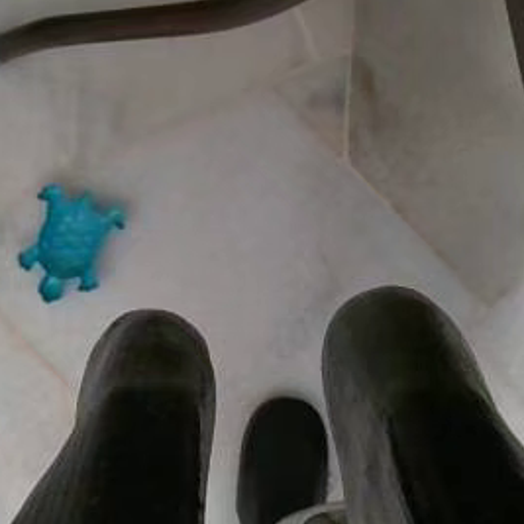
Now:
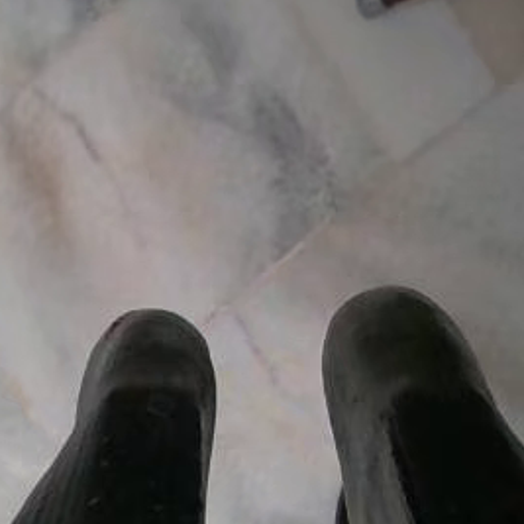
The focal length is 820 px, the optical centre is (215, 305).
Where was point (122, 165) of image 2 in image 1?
hidden
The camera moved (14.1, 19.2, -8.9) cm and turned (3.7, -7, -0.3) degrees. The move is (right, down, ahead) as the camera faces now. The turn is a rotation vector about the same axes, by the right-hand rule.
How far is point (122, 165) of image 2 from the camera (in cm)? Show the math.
Same point in image 1: hidden, so can't triangulate
Estimated depth ≈ 72.8 cm
